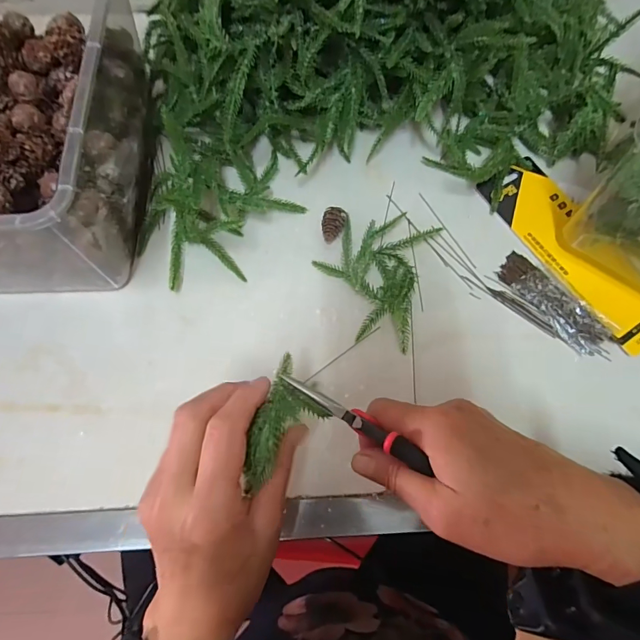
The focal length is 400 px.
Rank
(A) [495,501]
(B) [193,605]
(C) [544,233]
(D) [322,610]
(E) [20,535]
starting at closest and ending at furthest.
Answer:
1. (A) [495,501]
2. (B) [193,605]
3. (E) [20,535]
4. (D) [322,610]
5. (C) [544,233]

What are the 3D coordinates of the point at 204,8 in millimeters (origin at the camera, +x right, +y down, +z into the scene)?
(-100, -270, 347)

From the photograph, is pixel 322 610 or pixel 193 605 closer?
pixel 193 605

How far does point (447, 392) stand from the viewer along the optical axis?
0.356 meters

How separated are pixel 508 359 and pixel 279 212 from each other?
0.864ft

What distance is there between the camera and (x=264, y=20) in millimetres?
363

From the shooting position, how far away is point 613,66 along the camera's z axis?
1.400 feet

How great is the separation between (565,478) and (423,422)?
6.9 centimetres

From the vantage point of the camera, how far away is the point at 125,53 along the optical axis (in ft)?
1.265

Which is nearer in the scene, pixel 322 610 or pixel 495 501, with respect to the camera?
pixel 495 501

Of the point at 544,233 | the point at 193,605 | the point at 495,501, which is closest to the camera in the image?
the point at 495,501

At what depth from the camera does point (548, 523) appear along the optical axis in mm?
179

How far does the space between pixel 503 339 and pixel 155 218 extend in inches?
14.03

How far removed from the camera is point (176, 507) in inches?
7.91

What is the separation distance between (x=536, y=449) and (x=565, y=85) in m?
0.448

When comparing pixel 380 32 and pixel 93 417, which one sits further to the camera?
pixel 380 32

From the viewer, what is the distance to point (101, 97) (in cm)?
34.8

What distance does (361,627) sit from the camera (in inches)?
13.33

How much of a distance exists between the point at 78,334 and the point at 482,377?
36.6 cm

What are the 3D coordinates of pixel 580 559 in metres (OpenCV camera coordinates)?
(0.113, 0.104, 0.175)

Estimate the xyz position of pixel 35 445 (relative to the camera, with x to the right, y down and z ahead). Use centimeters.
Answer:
(-23.6, 10.4, 33.4)

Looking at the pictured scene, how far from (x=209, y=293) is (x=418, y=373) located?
20.8cm

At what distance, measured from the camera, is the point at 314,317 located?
374 millimetres
